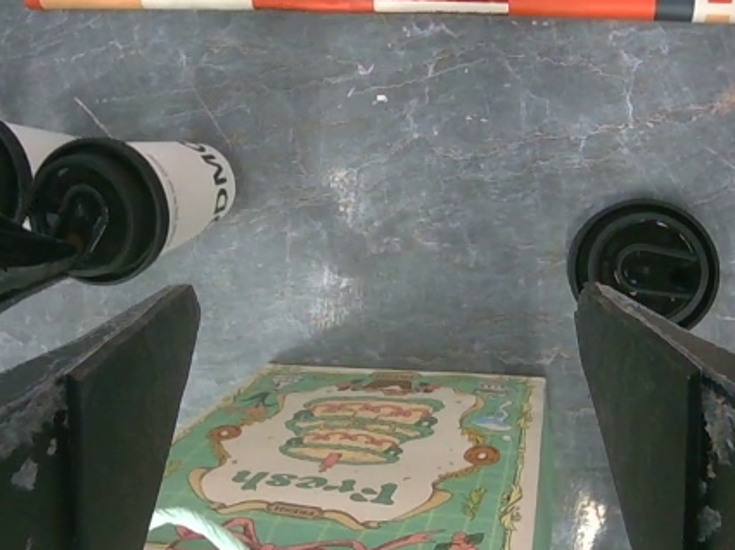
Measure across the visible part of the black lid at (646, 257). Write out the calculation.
Real span ≈ 8.7 cm
Endpoints: (577, 238), (719, 277)
Span in the image = √((719 − 577)² + (277 − 238)²) = 147 px
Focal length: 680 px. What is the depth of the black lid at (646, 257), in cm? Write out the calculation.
Depth = focal length × real span ÷ span in the image = 680 × 8.7 ÷ 147 = 40.2 cm
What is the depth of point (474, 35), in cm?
46.9
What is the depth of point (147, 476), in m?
0.121
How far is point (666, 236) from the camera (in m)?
0.410
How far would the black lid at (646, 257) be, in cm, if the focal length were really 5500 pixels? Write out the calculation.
Depth = focal length × real span ÷ span in the image = 5500 × 8.7 ÷ 147 = 325.5 cm
